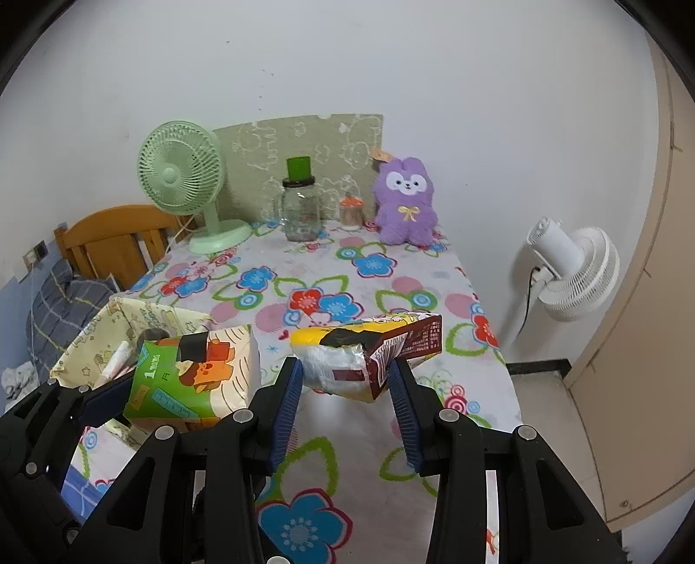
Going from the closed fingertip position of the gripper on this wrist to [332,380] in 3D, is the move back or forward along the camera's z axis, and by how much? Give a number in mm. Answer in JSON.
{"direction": "back", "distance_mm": 22}

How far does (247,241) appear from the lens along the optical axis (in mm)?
603

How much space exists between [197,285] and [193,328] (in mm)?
250

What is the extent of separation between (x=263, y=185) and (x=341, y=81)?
0.340 metres

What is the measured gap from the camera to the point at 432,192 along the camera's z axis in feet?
1.824

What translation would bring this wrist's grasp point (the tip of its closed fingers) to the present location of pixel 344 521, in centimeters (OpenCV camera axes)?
(-0.2, 15.6, 4.1)

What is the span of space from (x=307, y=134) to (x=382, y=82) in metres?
0.226

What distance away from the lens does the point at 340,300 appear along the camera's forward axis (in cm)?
41.7

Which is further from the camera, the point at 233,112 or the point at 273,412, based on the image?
the point at 233,112

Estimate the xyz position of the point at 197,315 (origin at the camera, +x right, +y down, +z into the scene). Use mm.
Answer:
(-152, 19, 246)

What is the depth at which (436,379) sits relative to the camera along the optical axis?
292mm

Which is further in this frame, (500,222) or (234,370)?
(500,222)

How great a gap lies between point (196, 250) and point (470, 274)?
777 millimetres

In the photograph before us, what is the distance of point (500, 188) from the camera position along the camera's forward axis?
59.6 centimetres

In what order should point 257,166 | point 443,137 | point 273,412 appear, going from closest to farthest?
point 273,412
point 443,137
point 257,166

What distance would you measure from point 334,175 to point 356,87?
0.238 m

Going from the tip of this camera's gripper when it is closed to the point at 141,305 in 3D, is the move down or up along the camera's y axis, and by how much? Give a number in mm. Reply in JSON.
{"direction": "up", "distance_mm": 26}

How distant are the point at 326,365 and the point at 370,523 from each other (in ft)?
0.588

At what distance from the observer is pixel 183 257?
56.2 centimetres

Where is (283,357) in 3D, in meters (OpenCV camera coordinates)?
(-0.078, 0.076, 0.327)

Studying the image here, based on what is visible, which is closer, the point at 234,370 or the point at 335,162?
the point at 234,370

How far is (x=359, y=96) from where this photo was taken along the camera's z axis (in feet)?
1.635

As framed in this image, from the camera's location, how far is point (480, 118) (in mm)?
492

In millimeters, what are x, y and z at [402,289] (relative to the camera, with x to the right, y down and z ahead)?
(95, -13, 435)

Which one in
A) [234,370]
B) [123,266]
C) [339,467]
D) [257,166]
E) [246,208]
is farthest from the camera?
[123,266]

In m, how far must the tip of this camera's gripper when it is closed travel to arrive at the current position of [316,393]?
0.173

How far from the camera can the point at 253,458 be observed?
60 mm
